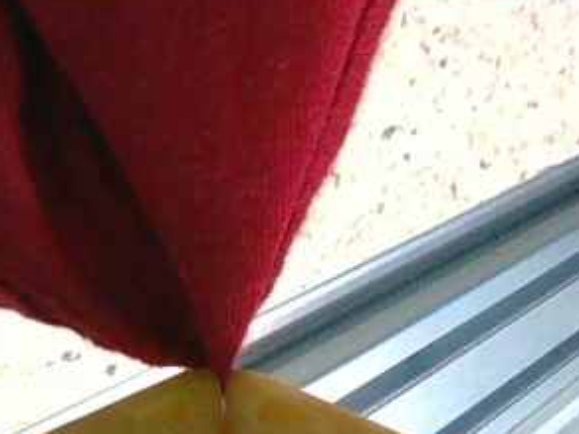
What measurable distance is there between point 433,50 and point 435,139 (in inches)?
0.92

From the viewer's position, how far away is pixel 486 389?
247 mm

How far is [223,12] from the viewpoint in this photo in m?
0.085

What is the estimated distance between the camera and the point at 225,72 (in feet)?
0.280

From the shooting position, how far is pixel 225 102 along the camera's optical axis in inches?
3.38

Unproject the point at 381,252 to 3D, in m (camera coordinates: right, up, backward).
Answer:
(0.023, -0.009, -0.199)

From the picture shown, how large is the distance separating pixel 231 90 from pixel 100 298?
0.029 m

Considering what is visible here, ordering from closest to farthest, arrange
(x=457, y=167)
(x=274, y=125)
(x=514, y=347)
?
(x=274, y=125)
(x=457, y=167)
(x=514, y=347)

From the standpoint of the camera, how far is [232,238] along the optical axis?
0.088 metres

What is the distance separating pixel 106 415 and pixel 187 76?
1.47 inches

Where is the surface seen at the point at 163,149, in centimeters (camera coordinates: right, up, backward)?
(-1.4, 0.8, -8.7)

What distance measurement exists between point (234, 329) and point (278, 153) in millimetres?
21

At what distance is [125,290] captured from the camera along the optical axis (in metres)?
0.093

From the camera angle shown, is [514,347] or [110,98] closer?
[110,98]

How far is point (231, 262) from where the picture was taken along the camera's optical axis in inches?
3.48

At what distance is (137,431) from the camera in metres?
0.076

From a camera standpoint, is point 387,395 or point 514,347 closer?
point 387,395

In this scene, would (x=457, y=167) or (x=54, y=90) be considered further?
(x=457, y=167)

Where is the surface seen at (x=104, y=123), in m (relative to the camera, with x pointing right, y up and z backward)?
(-0.022, 0.011, -0.089)

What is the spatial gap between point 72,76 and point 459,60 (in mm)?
134

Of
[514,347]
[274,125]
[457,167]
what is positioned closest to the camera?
[274,125]

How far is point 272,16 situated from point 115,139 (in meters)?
0.023

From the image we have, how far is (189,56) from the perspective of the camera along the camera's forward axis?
0.085 meters
